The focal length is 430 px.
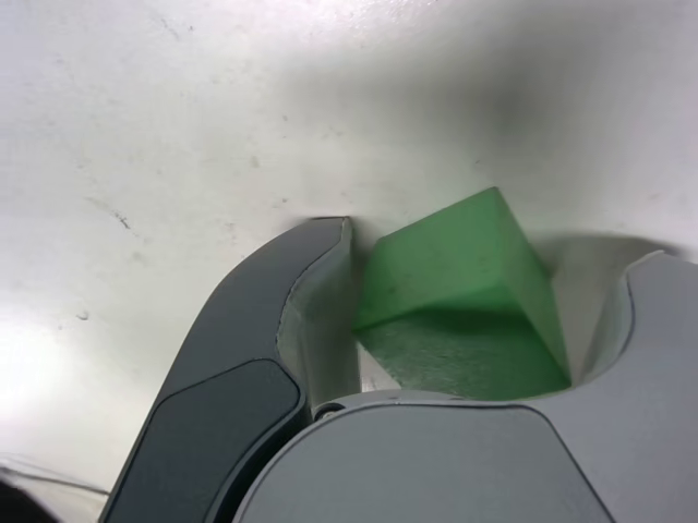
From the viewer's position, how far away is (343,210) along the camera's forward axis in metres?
0.132

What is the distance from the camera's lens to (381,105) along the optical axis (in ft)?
0.359

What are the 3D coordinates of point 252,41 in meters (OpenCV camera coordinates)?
(-0.024, -0.056, 0.107)

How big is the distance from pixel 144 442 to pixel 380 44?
0.314 feet

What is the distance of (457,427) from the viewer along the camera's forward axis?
0.055m

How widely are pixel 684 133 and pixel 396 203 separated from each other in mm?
71

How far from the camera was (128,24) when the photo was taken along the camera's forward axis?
0.111 meters

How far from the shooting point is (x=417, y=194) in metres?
0.123

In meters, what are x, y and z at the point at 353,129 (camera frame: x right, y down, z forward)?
(0.002, -0.036, 0.115)

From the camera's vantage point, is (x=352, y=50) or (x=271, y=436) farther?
(x=352, y=50)

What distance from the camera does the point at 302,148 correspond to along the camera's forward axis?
12.2 cm

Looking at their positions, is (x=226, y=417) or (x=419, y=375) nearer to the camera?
(x=226, y=417)

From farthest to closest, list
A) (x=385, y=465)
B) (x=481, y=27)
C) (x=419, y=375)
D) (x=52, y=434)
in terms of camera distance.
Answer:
(x=52, y=434) → (x=419, y=375) → (x=481, y=27) → (x=385, y=465)

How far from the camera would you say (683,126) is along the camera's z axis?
0.097 metres

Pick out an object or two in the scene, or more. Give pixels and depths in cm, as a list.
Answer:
- green cube [470, 300]: 9.9 cm

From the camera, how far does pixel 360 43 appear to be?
0.333 feet

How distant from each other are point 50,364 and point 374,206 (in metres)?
0.225

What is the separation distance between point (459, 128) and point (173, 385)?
88 mm
